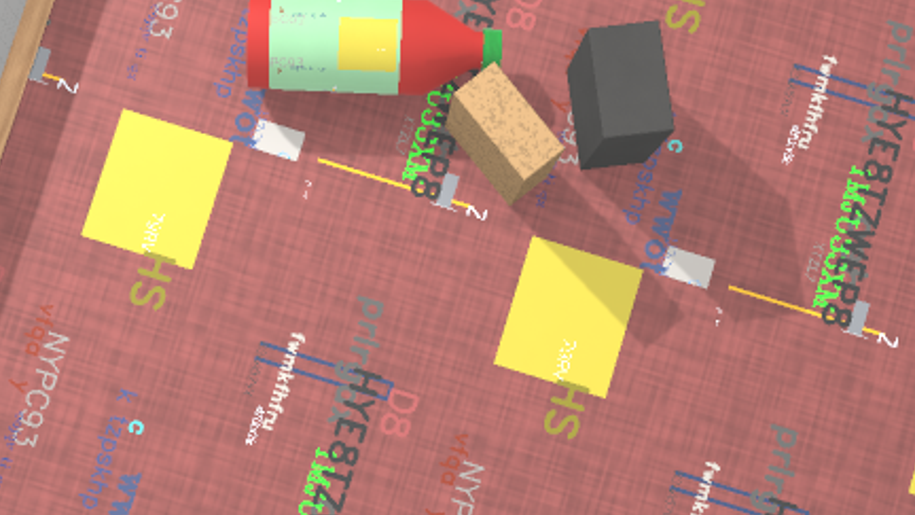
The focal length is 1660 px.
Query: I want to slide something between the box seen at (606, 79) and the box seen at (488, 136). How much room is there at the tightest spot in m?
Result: 0.024 metres.
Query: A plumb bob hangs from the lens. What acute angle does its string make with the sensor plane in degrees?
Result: 82°.
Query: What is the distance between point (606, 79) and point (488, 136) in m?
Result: 0.086 metres.
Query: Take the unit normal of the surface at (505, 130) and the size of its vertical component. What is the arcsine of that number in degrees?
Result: 89°.
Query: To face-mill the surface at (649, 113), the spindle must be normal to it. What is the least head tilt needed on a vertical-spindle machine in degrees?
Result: 0°.
